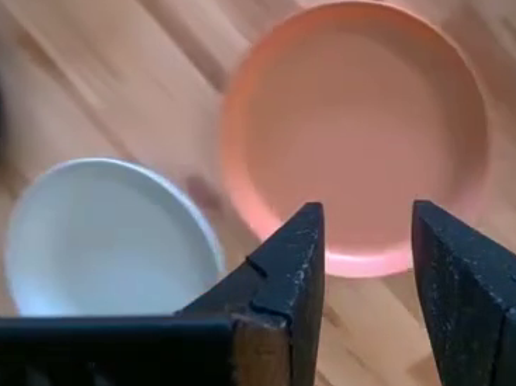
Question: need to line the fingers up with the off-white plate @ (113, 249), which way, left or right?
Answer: Left.

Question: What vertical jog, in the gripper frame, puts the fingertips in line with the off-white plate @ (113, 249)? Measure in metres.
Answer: 0.160 m down.

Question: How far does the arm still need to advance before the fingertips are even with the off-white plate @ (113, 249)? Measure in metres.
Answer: 0.228 m.

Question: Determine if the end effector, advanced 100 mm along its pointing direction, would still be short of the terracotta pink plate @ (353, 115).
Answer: Yep.

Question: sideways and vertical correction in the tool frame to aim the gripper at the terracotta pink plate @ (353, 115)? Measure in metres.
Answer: 0.008 m to the right, 0.039 m down.

